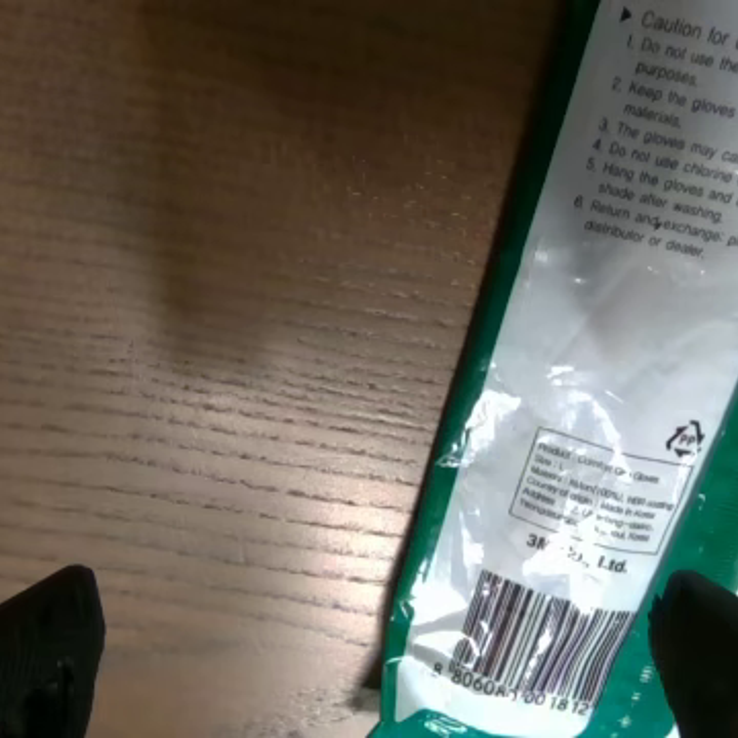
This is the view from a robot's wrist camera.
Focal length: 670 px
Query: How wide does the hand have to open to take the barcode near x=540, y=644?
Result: around 4 cm
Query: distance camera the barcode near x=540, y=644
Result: around 15 cm
